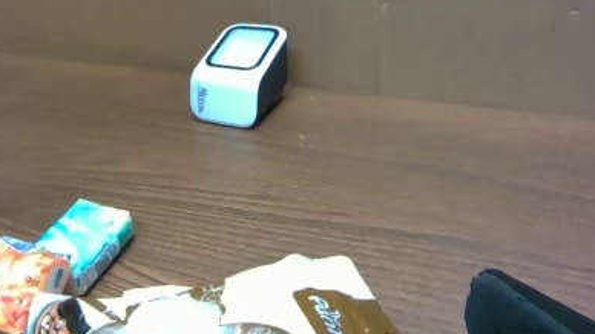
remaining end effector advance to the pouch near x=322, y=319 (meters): 0.138
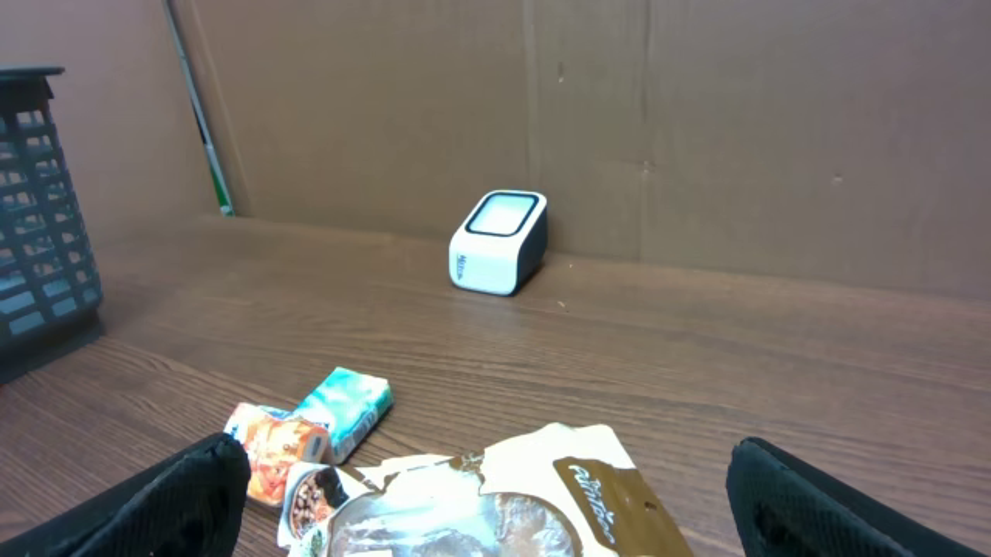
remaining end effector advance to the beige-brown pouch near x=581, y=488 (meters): 0.138
